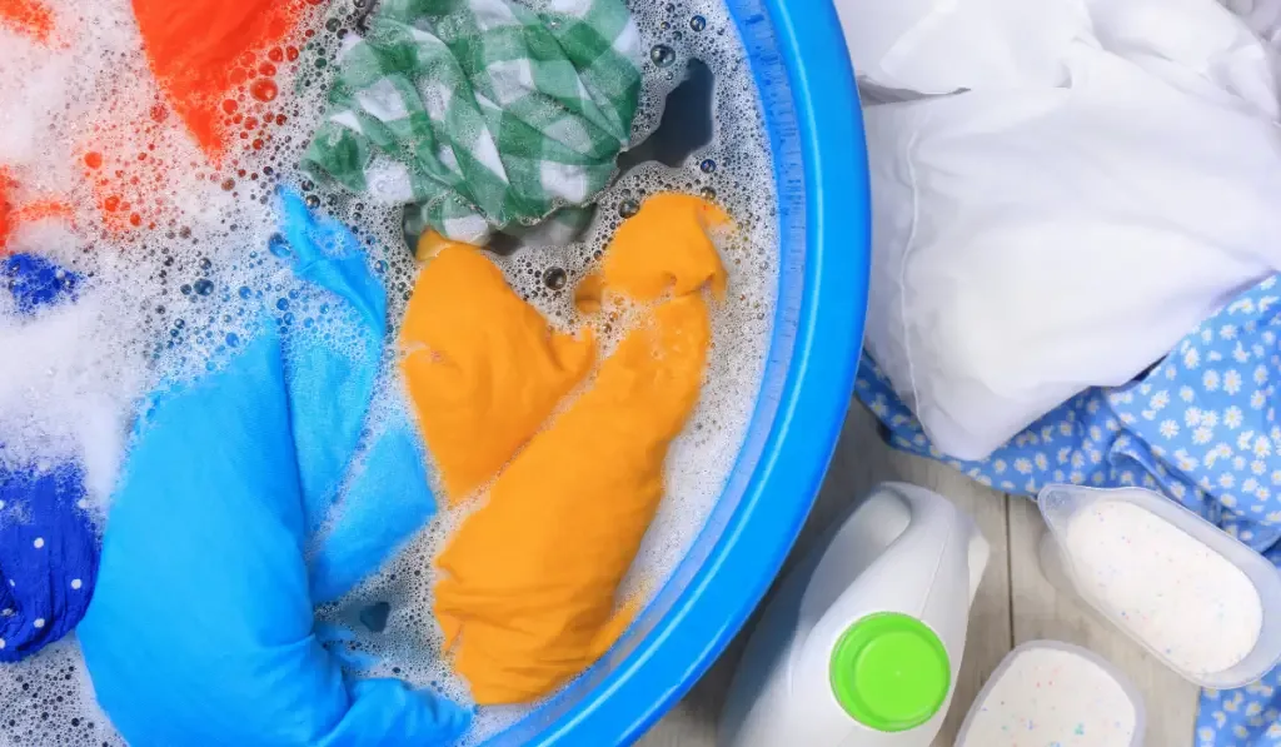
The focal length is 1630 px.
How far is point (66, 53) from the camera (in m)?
0.91
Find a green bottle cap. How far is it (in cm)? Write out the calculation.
Location: (891, 672)
Edges: (840, 640), (942, 706)
Size in pixels = sqrt((942 - 840)**2 + (706 - 640)**2) = 121 px
Real size ~ 6.0 cm
Distance = focal length * real size / size in pixels = 1630 * 6.0 / 121 = 80.8 cm
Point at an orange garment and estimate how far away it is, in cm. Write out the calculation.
Location: (586, 479)
Edges: (486, 702), (704, 203)
Size in pixels = sqrt((704 - 486)**2 + (702 - 203)**2) = 545 px
Real size ~ 29.1 cm
Distance = focal length * real size / size in pixels = 1630 * 29.1 / 545 = 87.0 cm
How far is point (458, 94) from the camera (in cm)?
87.3
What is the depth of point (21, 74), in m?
0.91
